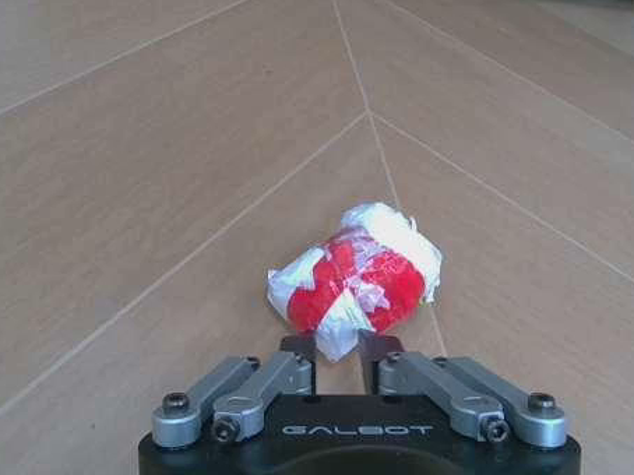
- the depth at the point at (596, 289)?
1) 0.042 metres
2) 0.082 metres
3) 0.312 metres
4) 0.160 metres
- 3
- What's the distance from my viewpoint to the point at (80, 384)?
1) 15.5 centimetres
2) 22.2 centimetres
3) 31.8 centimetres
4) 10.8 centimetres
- 2
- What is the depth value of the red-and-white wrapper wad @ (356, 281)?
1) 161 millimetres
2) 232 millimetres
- 2
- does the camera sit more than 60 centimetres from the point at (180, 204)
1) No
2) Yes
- 1
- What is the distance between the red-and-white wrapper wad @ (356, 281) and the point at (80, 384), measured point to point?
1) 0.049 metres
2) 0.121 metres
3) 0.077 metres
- 2
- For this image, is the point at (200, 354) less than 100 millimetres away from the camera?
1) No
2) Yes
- 1
